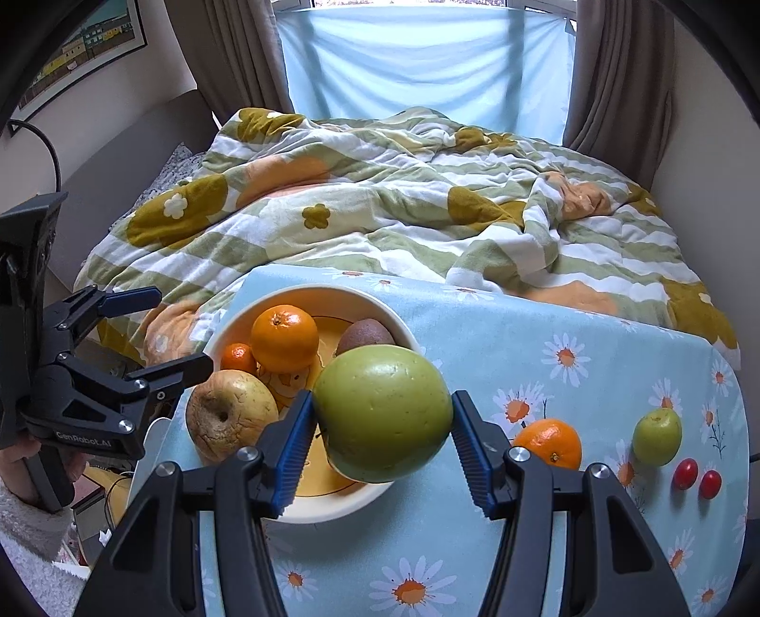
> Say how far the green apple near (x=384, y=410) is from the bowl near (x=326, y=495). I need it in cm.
approx 14.2 cm
